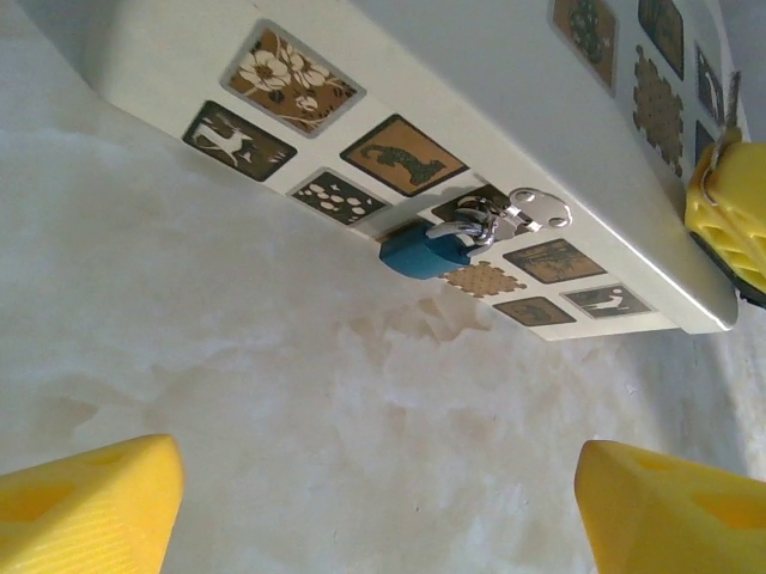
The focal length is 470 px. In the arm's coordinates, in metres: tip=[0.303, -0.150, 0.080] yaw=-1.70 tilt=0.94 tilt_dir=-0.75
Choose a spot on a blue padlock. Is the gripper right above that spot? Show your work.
Blue padlock: pixel (425, 254)
Spot straight below the gripper: (241, 445)
Gap right in the image ≈ 0.052 m
Gap up in the image ≈ 0.066 m
Image right, in the arm's axes = (cos(yaw), sin(yaw)) = (cos(-1.70), sin(-1.70)) = (-0.129, -0.992)
Image up, in the arm's axes = (-sin(yaw), cos(yaw)) = (0.992, -0.129)
Move = gap right × image right + gap up × image up = 0.052 × (-0.129, -0.992) + 0.066 × (0.992, -0.129) = (0.059, -0.060) m
Target = tip + move = (0.303, -0.150) + (0.059, -0.060) = (0.362, -0.210) m
Length of the move = √(0.059² + (-0.060)²) = 0.084 m
Lined up (within 0.02 m)? 0.084 ≥ 0.02, so no
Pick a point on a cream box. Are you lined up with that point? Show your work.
Cream box: pixel (479, 72)
Spot straight below the gripper: (241, 445)
Gap right in the image ≈ 0.012 m
Gap up in the image ≈ 0.086 m
Image right, in the arm's axes = (cos(yaw), sin(yaw)) = (cos(-1.70), sin(-1.70)) = (-0.129, -0.992)
Image up, in the arm's axes = (-sin(yaw), cos(yaw)) = (0.992, -0.129)
Move = gap right × image right + gap up × image up = 0.012 × (-0.129, -0.992) + 0.086 × (0.992, -0.129) = (0.084, -0.023) m
Target = tip + move = (0.303, -0.150) + (0.084, -0.023) = (0.387, -0.173) m
Length of the move = √(0.084² + (-0.023)²) = 0.087 m
Lined up (within 0.02 m)? 0.087 ≥ 0.02, so no
